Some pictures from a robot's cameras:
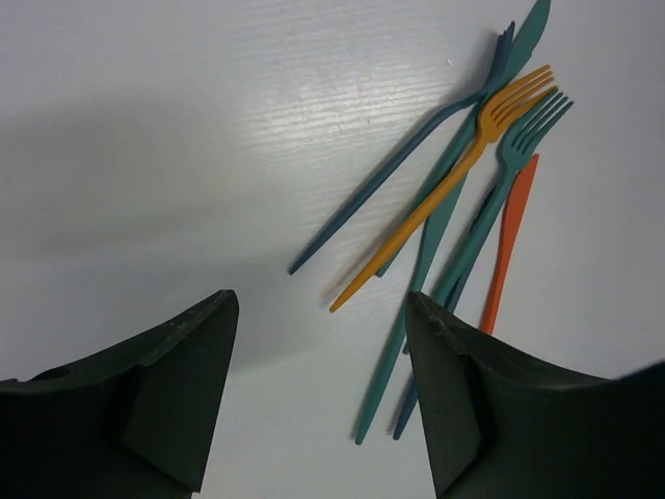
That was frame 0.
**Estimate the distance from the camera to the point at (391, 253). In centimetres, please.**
22.9 centimeters

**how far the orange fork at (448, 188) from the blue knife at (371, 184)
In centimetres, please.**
4.4 centimeters

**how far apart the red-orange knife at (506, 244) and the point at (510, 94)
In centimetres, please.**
9.0 centimeters

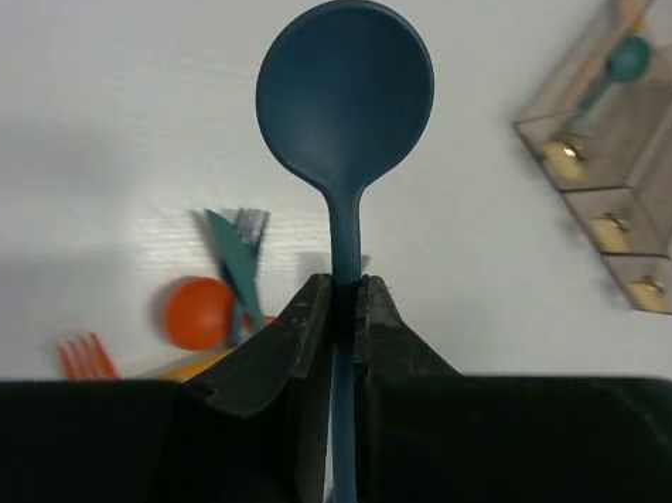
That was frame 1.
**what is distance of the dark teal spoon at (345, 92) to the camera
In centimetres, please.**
12.6 centimeters

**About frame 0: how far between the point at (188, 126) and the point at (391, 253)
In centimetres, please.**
12.3 centimeters

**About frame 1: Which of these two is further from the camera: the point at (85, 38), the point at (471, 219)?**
the point at (471, 219)

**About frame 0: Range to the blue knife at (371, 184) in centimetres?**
21.9 centimeters

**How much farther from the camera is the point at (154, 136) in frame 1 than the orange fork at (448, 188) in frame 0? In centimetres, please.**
8.1 centimeters

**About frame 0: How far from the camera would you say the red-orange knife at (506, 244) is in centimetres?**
25.7 centimeters

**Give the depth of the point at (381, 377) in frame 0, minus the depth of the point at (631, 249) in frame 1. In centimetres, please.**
-19.9 centimeters

